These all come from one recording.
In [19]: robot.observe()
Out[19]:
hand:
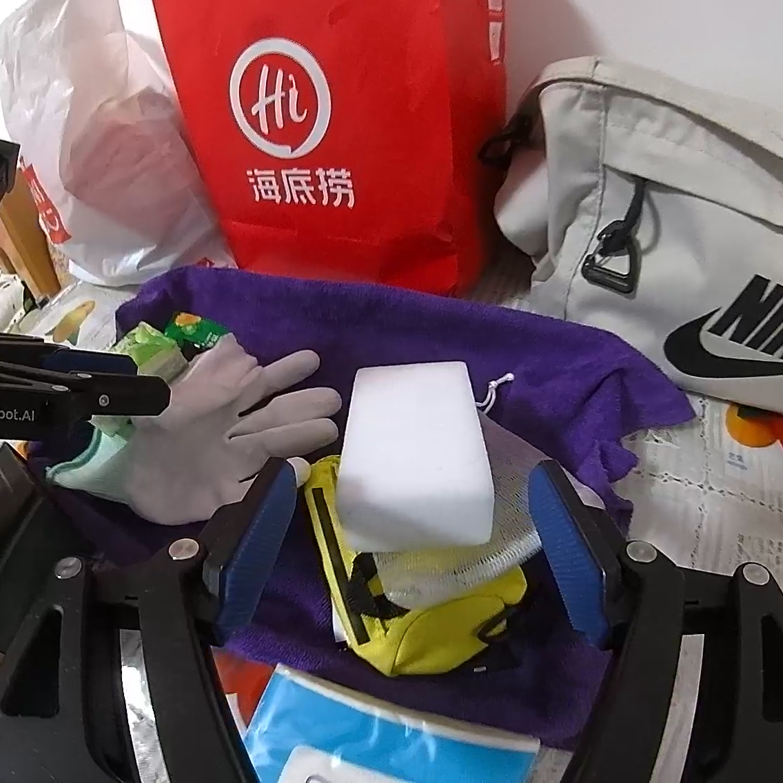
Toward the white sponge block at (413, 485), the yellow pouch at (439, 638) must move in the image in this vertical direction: up.
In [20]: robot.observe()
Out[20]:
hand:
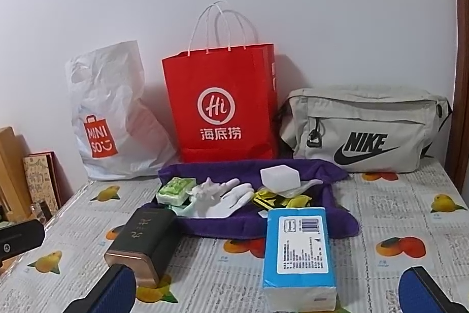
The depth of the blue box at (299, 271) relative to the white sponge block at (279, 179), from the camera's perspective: closer.
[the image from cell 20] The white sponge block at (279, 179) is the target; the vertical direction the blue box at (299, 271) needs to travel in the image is up.
